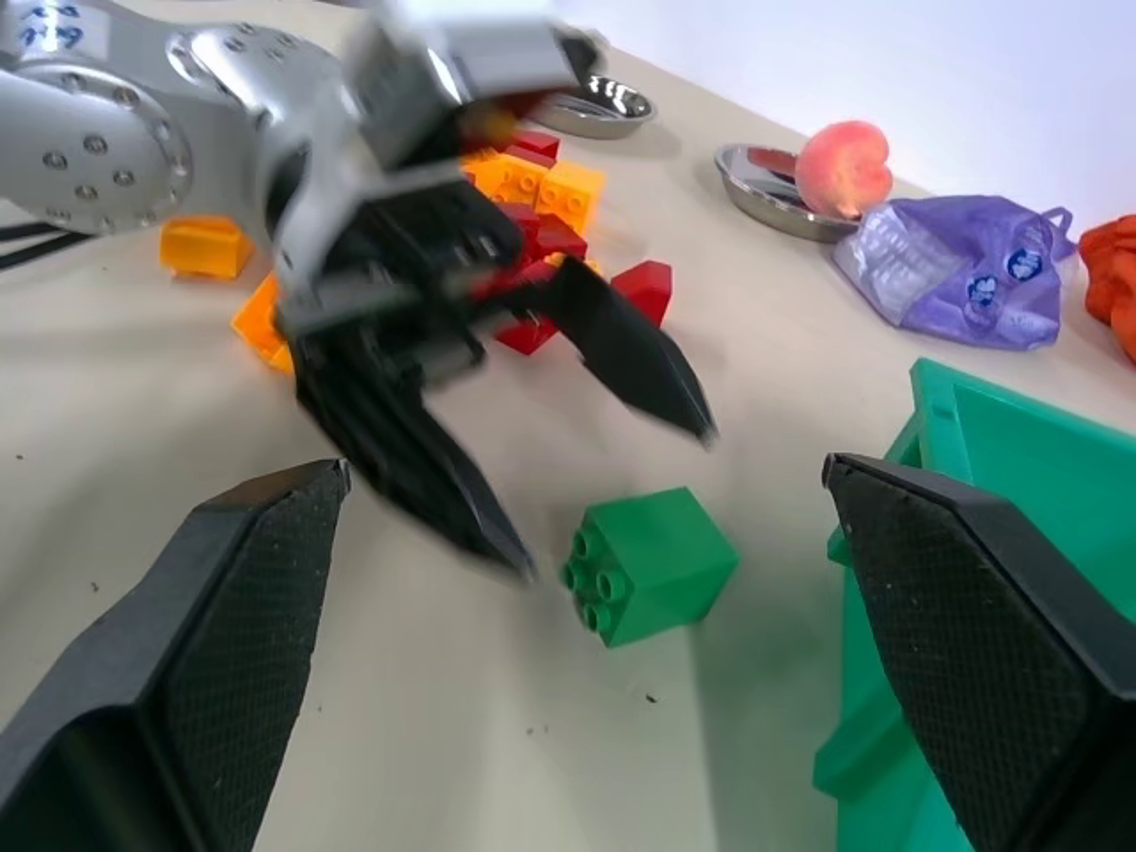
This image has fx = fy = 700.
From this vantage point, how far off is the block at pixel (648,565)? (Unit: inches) 8.1
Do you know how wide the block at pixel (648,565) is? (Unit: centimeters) 5.2
